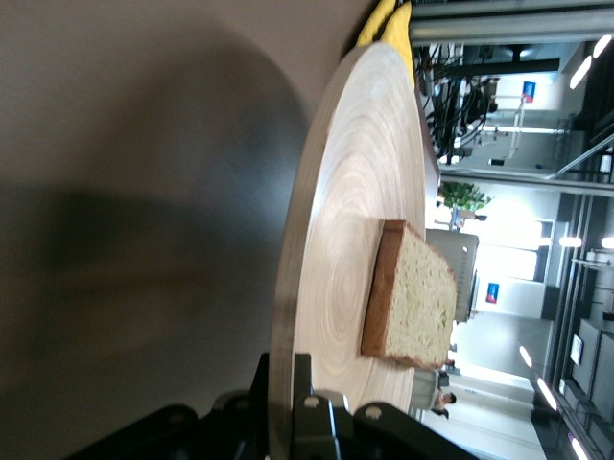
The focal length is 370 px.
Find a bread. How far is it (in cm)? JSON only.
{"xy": [413, 299], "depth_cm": 30.5}
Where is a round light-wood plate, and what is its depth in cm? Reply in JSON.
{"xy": [361, 168], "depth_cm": 24.3}
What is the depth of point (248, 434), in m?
0.10
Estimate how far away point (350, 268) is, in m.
0.25
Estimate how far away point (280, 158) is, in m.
0.28
